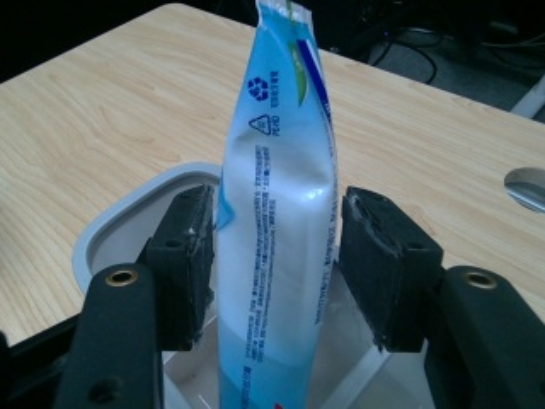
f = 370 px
- Taking 5 centimetres as the threshold, is the tall blue-and-white pouch at (276, 230) beyond it from the camera?
(A) Yes
(B) No
- A
- Could you estimate how far pixel (285, 118) is from the camera?
(A) 15.7 centimetres
(B) 10.1 centimetres
(C) 24.3 centimetres
- B
- Work out how far pixel (539, 154) is from the camera's viewpoint.
(A) 7.7 centimetres
(B) 66.8 centimetres
(C) 15.9 centimetres
(D) 32.6 centimetres
- D
